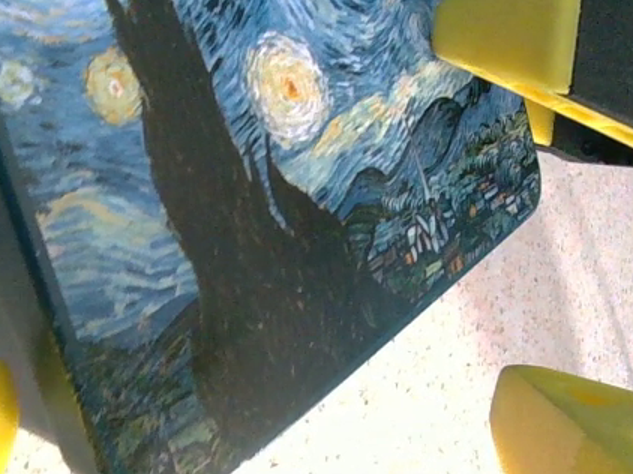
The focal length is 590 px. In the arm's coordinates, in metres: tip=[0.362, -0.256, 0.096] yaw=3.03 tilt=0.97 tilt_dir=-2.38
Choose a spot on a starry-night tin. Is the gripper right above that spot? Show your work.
Starry-night tin: pixel (192, 165)
Spot straight below the gripper: (221, 388)
Gap right in the picture ≈ -0.008 m
Gap up in the picture ≈ 0.037 m
Picture right, in the arm's axes = (cos(yaw), sin(yaw)) = (cos(3.03), sin(3.03)) = (-0.994, 0.111)
Picture up, in the arm's axes = (-sin(yaw), cos(yaw)) = (-0.111, -0.994)
Move = gap right * picture right + gap up * picture up = -0.008 * (-0.994, 0.111) + 0.037 * (-0.111, -0.994) = (0.004, -0.038) m
Goal = tip + move = (0.362, -0.256) + (0.004, -0.038) = (0.366, -0.294) m
Distance to move = sqrt(0.004^2 + (-0.038)^2) = 0.038 m
Lined up (within 0.02 m)? 0.038 >= 0.02, so no
